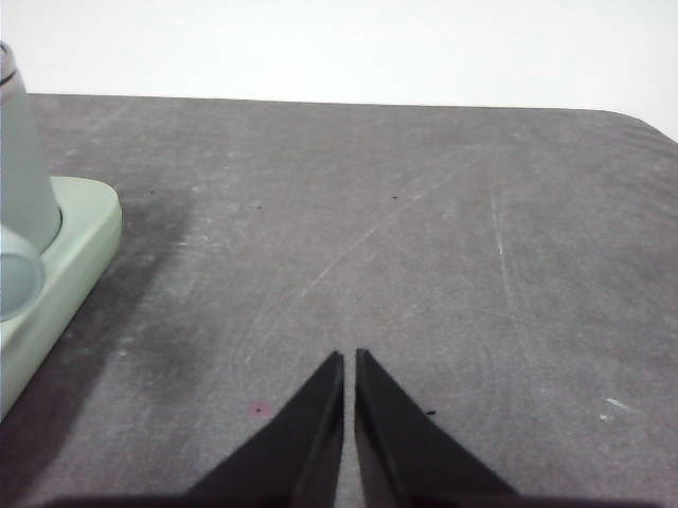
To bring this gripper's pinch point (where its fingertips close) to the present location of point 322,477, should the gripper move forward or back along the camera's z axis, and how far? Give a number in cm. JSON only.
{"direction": "back", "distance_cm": 3.7}

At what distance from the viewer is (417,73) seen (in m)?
0.666

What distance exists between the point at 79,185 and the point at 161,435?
186mm

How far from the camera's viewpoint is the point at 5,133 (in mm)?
225

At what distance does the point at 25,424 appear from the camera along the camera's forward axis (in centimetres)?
23.3

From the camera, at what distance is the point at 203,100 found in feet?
2.211

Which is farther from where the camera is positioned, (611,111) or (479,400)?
(611,111)

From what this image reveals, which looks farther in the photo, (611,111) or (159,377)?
(611,111)

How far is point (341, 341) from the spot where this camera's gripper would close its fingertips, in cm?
17.0

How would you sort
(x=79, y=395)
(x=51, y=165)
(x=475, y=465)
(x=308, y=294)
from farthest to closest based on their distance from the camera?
(x=51, y=165), (x=308, y=294), (x=79, y=395), (x=475, y=465)

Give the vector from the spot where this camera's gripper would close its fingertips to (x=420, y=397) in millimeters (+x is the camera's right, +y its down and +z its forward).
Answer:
(38, 48, 135)

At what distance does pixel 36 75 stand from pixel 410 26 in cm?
51.8

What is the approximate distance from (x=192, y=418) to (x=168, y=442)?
0.052ft

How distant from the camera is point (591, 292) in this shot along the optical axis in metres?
0.340

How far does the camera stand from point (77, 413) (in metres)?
0.240

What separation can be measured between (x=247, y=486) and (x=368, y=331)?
23.2 centimetres

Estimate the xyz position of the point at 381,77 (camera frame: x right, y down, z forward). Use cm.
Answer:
(4.8, -24.5, 66.9)

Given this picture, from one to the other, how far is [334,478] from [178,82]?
0.679m

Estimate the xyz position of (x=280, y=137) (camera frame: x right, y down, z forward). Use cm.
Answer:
(-8.0, -13.8, 56.8)

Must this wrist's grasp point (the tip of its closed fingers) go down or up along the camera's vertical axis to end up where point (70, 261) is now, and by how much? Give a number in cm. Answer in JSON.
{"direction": "up", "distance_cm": 2.5}

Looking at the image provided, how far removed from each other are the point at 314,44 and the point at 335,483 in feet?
2.085

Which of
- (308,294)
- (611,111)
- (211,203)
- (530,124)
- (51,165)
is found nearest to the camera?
(308,294)

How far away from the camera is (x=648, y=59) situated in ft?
2.143

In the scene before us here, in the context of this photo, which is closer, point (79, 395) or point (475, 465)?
point (475, 465)

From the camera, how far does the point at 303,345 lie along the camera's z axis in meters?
0.286

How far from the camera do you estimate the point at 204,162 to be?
19.71 inches

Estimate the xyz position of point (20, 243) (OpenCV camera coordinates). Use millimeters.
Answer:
(-108, -3, 159)
